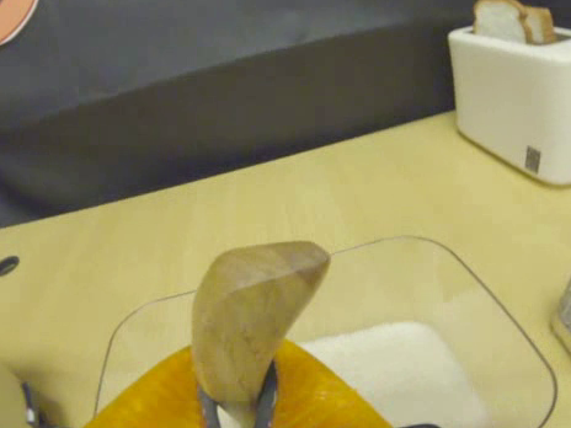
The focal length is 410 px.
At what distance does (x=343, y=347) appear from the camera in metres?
0.287

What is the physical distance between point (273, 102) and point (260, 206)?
0.188m

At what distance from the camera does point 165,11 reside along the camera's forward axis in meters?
0.487

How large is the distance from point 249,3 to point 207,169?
0.306m

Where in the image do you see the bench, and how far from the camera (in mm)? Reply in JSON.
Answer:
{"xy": [311, 206], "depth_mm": 479}

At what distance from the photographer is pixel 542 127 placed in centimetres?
36.0

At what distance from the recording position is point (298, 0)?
0.478 meters

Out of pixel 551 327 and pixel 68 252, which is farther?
pixel 68 252

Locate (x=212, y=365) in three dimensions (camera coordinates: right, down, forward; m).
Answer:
(-0.018, 0.047, 0.101)

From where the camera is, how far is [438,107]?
1.912ft

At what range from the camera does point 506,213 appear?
38.0 centimetres

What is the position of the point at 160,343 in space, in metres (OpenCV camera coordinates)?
(-0.105, 0.130, 0.325)

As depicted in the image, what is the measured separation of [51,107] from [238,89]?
1.034 ft

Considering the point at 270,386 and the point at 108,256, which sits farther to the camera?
the point at 108,256

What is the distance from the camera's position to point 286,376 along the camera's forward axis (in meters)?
0.116

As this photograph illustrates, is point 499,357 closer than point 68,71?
Yes

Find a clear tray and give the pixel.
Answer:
(494, 352)

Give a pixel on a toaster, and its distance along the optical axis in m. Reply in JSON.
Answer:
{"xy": [538, 100], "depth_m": 0.350}

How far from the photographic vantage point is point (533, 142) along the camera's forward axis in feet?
1.258

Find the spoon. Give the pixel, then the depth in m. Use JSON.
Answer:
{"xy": [250, 316], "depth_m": 0.098}

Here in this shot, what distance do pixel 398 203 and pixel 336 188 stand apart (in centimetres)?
9.0
